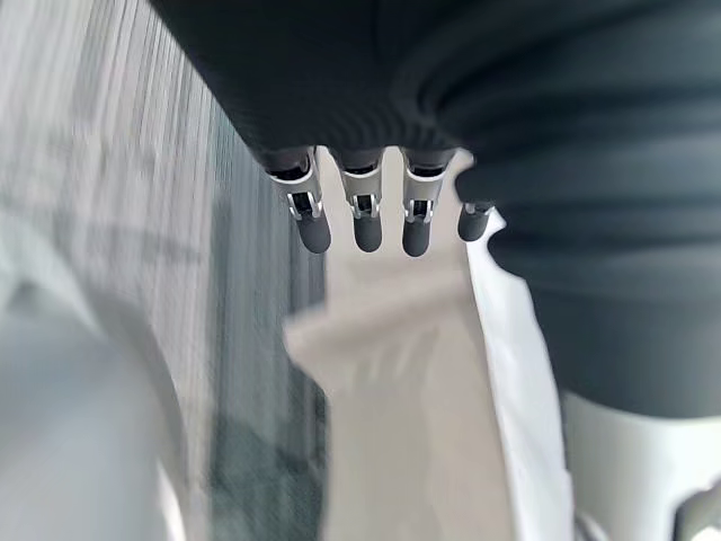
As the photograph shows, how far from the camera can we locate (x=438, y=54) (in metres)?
0.053

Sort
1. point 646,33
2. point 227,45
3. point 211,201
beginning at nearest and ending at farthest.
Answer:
1. point 646,33
2. point 227,45
3. point 211,201

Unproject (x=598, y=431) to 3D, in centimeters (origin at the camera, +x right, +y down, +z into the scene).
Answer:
(4.1, 2.7, 6.1)

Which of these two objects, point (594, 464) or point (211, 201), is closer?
point (594, 464)

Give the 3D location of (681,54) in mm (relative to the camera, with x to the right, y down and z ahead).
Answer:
(37, -27, 40)

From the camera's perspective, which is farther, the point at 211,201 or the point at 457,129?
the point at 211,201

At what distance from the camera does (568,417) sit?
0.067 m

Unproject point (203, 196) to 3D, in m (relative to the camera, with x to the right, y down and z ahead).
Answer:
(-0.319, -0.162, 0.654)

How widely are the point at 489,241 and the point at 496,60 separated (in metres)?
0.030

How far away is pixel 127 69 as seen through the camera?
2.077 feet

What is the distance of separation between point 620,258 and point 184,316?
25.19 inches

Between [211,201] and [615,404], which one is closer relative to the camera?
[615,404]

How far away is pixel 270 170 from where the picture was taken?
0.114 metres

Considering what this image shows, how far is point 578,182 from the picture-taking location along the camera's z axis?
0.160 feet

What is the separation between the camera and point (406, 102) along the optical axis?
0.067m

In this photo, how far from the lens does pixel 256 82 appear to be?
2.69 inches

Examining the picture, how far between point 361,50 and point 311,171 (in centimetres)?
6.7

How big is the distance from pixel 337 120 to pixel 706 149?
63 millimetres

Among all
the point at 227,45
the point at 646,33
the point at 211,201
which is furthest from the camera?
the point at 211,201

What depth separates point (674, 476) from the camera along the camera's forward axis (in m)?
0.055

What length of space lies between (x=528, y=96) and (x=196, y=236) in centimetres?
67.6

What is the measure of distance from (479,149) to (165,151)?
0.730m

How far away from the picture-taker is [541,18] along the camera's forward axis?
0.139 feet
